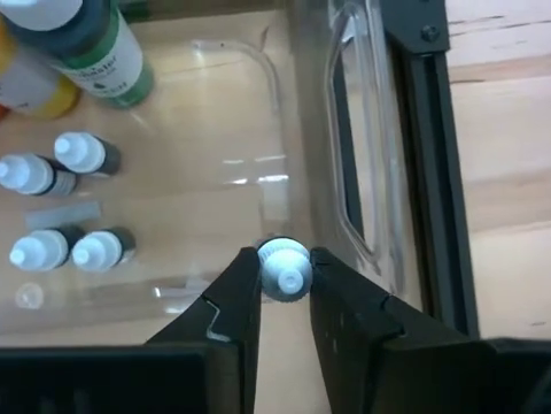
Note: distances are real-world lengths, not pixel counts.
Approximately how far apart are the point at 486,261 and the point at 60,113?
0.253 m

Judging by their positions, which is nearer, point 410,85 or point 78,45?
point 78,45

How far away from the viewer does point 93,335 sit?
0.196 meters

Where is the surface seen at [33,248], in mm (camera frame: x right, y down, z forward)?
(-102, 18, 151)

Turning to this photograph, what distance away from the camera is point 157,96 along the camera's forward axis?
20.1 cm

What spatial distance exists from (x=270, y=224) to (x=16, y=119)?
0.149 metres

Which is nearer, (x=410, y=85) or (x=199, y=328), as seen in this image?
(x=199, y=328)

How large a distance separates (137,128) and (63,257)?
77 millimetres

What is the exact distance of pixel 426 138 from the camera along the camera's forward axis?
20.6 cm

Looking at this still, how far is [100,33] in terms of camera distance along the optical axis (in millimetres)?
131

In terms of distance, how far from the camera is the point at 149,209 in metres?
0.200

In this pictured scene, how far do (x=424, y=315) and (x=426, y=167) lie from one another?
153 mm

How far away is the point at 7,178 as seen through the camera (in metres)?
0.150

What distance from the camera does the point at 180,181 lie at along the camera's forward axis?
0.663 ft

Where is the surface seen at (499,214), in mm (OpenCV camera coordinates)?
(131, 4, 224)

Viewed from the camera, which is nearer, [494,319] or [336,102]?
[336,102]

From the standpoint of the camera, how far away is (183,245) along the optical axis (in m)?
0.202

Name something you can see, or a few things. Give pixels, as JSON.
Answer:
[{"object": "clear container", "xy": [234, 173]}]
